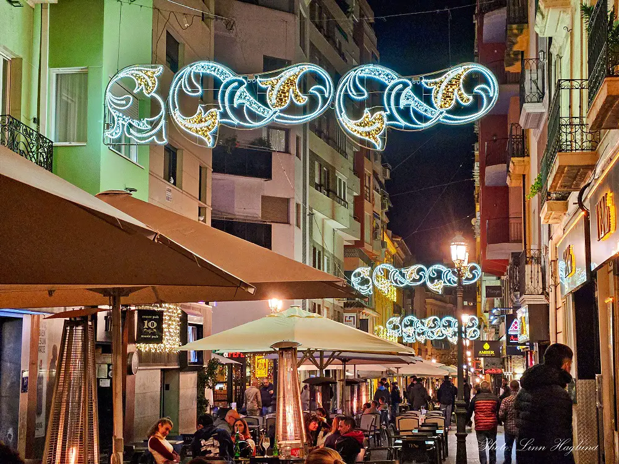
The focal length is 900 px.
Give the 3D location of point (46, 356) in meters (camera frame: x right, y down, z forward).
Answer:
(-5.23, 2.46, 17.83)

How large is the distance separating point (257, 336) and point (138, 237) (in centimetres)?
878

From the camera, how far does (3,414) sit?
1633 cm

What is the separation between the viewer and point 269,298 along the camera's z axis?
33.1 feet

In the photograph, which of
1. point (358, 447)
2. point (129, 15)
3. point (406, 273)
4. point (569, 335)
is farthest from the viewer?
point (406, 273)

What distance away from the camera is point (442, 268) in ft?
97.3

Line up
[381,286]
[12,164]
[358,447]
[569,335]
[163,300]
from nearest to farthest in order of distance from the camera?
[12,164] → [163,300] → [358,447] → [569,335] → [381,286]

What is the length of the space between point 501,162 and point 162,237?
32.4 m

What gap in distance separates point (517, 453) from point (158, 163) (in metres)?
16.2

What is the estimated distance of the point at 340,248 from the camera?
5322cm

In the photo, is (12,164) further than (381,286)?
No

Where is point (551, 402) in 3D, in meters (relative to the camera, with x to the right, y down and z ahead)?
(2.22, 1.56, 8.23)

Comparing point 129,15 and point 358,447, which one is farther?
point 129,15

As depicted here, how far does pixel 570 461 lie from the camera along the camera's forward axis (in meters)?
8.21

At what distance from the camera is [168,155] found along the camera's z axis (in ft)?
82.7

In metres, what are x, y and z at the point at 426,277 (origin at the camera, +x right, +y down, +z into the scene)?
(3.96, 1.54, 30.48)

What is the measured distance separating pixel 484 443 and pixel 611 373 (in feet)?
20.2

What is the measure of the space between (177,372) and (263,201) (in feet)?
48.6

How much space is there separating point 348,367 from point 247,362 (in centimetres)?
579

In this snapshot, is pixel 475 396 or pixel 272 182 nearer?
pixel 475 396

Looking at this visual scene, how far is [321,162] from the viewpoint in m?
46.3

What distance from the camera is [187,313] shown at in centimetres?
2647

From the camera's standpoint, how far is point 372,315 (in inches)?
2768
